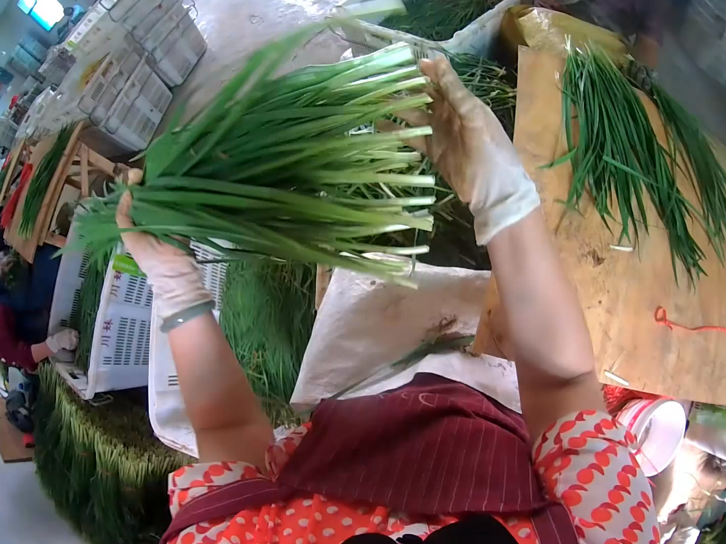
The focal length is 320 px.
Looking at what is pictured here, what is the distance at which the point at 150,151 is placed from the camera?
0.785 feet

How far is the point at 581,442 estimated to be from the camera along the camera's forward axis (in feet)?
0.52

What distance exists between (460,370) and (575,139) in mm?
405

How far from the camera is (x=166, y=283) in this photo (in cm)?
27.0

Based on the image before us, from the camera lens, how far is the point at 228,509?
0.17m

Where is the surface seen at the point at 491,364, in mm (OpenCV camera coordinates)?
(171, 125, 385)

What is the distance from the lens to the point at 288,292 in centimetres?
78.3

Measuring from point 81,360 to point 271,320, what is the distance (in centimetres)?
86.0

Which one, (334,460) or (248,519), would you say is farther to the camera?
(334,460)

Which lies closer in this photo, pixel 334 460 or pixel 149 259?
pixel 334 460

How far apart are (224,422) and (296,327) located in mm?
486

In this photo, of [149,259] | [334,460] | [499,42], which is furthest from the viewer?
[499,42]

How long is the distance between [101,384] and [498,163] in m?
1.13

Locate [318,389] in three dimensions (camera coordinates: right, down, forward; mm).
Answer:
(-62, 164, 415)

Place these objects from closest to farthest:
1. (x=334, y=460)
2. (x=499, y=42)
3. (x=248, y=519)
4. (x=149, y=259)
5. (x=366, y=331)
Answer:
(x=248, y=519)
(x=334, y=460)
(x=149, y=259)
(x=366, y=331)
(x=499, y=42)

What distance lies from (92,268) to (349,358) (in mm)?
1078

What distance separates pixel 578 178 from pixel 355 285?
0.38 meters

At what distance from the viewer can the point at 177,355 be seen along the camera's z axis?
0.27 m

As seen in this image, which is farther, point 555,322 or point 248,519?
point 555,322

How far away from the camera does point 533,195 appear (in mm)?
212

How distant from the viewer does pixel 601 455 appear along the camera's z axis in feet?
0.48

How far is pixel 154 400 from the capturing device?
0.60 meters

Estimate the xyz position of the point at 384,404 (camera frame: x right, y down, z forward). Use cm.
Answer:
(2.0, 12.2, 27.2)
